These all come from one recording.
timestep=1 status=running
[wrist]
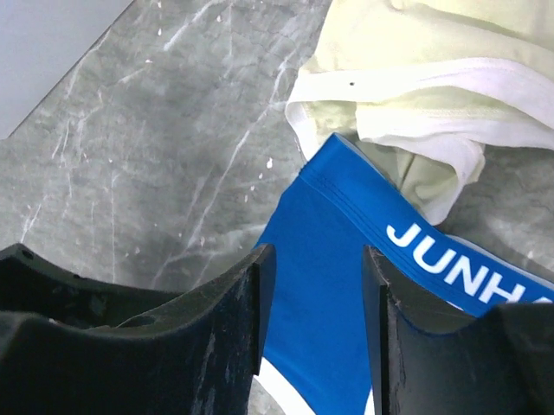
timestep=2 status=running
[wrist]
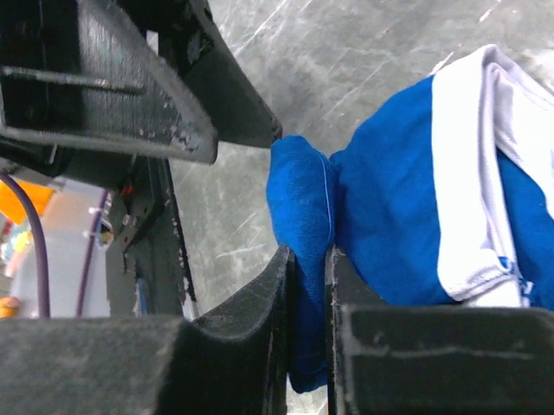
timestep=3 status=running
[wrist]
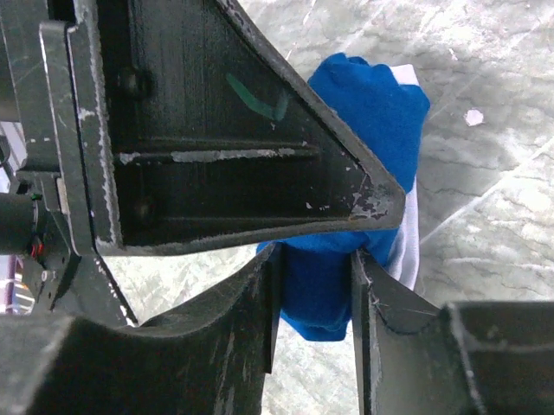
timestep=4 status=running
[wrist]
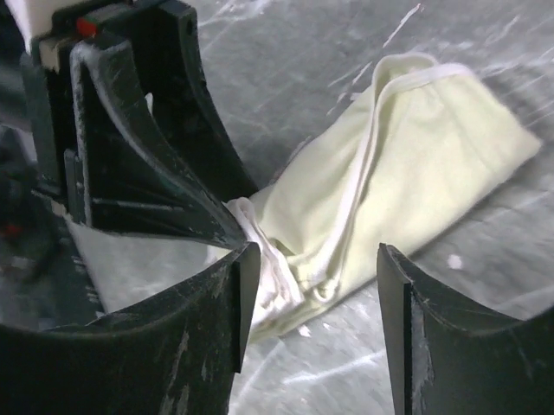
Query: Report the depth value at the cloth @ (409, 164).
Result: 19 centimetres.
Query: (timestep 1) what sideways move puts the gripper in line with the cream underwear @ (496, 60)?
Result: Right: 7 centimetres.
